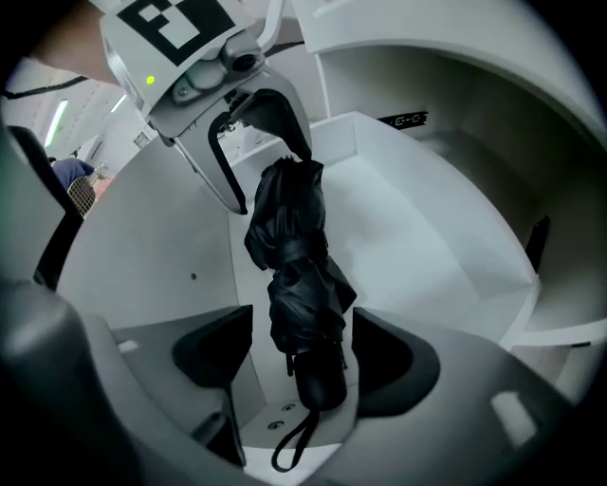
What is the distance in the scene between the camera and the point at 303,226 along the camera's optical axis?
0.140 metres

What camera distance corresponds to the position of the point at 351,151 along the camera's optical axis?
0.249 metres

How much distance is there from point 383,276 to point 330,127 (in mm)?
246

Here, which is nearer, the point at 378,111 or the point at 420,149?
the point at 420,149

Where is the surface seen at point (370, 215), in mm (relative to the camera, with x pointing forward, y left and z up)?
(194, -101, 29)

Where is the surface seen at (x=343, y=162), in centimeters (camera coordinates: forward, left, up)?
(25.5, -8.4, 14.1)

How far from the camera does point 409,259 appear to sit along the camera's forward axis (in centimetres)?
15.2

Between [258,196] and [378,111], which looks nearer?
[258,196]

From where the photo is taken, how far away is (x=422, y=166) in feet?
0.465

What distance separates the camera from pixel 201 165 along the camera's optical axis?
0.324 feet

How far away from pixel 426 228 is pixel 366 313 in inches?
6.56

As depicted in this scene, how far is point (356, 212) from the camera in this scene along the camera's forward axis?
203mm

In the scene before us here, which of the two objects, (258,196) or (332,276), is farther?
(258,196)

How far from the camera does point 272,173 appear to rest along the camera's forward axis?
0.157m

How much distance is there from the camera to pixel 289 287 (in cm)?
11.2

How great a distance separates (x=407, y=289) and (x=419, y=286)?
16 millimetres

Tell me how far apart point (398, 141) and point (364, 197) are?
97mm

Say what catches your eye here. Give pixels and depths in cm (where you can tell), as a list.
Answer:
- stubby handle [318, 380]
- folded black umbrella [290, 248]: 13.3 cm
